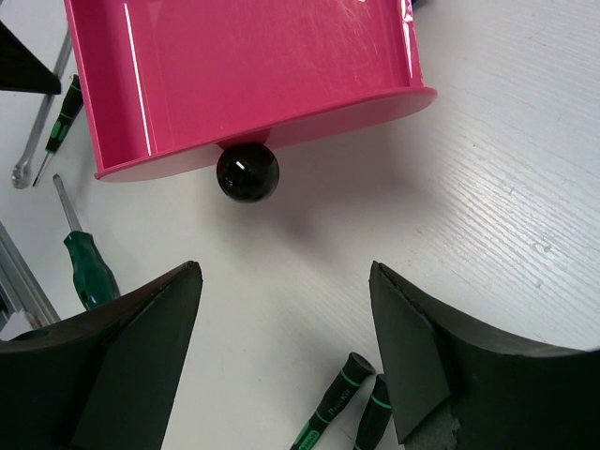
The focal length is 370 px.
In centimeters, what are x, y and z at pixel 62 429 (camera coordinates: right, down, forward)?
(-4.4, 3.6, 6.6)

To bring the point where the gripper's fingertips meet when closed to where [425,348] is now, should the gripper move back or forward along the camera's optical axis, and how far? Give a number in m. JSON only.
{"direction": "back", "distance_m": 0.064}

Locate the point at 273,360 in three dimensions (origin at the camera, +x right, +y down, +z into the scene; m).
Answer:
(-0.021, 0.100, 0.282)

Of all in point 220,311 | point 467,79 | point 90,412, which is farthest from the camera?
point 220,311

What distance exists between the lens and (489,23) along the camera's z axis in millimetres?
249

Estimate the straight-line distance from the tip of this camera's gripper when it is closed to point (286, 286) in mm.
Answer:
140

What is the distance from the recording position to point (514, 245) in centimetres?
22.5

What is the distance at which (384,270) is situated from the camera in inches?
5.28

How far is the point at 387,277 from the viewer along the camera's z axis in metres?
0.125

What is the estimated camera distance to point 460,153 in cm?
24.6

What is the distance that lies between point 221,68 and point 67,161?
0.330m

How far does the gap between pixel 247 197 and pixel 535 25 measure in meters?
0.225

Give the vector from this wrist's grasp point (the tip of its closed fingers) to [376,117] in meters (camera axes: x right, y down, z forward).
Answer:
(0.041, -0.068, 0.018)

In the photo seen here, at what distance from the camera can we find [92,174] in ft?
1.331

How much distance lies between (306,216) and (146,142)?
12.7 centimetres

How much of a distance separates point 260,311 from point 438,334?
0.743 feet

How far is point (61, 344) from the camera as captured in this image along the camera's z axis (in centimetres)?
6.6

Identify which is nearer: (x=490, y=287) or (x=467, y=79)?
(x=490, y=287)

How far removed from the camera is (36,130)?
455mm

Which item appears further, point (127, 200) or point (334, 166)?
point (127, 200)

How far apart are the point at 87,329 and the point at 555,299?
0.238 m

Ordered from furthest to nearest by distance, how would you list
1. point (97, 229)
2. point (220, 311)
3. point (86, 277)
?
point (97, 229) → point (86, 277) → point (220, 311)

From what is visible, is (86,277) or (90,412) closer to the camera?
(90,412)

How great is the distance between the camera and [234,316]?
11.91 inches

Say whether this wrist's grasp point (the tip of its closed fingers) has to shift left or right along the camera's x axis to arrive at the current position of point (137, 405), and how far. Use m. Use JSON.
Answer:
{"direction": "left", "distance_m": 0.035}

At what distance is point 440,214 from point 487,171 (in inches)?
1.58

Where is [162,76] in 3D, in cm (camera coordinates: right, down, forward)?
(-7.8, -8.8, 20.7)
